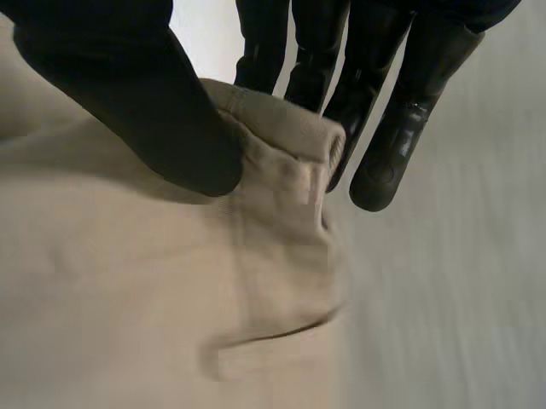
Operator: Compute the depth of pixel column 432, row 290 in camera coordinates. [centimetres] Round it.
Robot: Roughly 56 cm.
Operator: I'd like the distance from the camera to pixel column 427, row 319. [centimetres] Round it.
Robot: Roughly 55 cm.
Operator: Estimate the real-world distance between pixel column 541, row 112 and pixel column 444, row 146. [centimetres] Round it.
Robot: Straight line: 15 cm.
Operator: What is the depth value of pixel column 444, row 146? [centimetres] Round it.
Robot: It's about 58 cm away.
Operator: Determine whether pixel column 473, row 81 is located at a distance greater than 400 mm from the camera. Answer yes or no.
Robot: yes
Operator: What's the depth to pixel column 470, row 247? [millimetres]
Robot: It's about 547 mm away.
